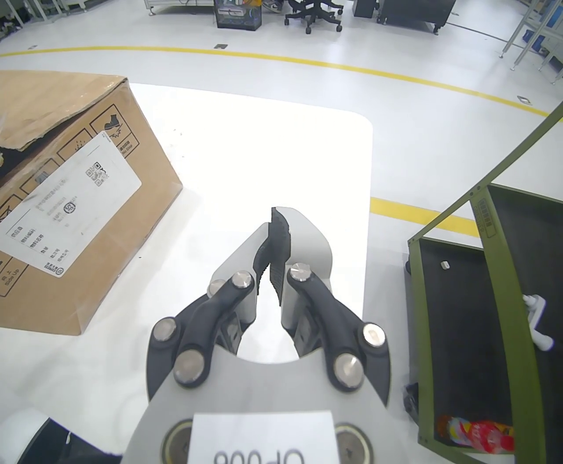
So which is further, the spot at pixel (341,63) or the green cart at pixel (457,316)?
The spot at pixel (341,63).
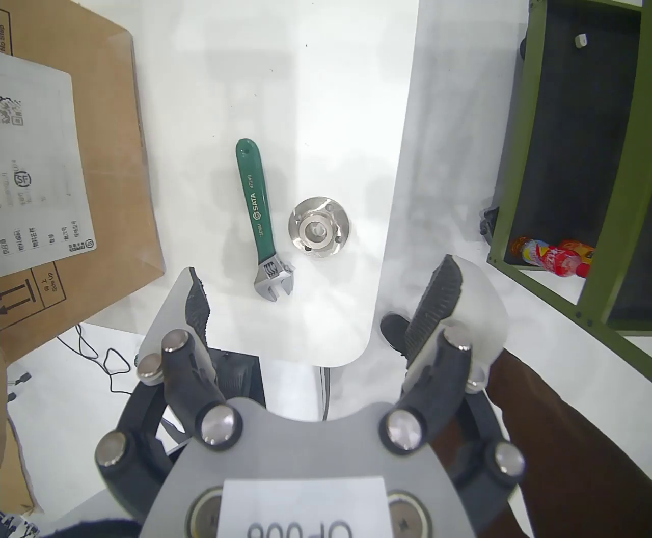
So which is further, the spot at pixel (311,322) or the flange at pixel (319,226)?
The spot at pixel (311,322).
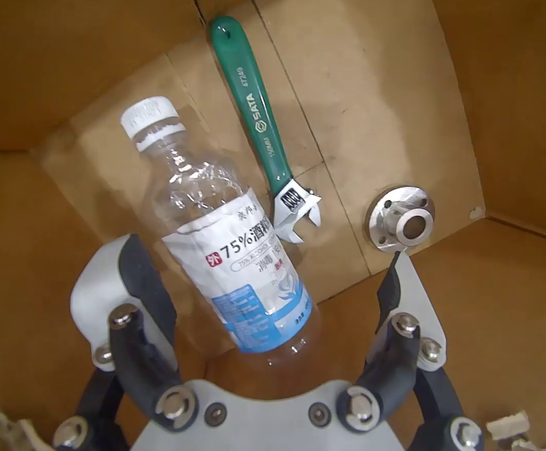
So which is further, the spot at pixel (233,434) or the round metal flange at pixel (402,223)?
The round metal flange at pixel (402,223).
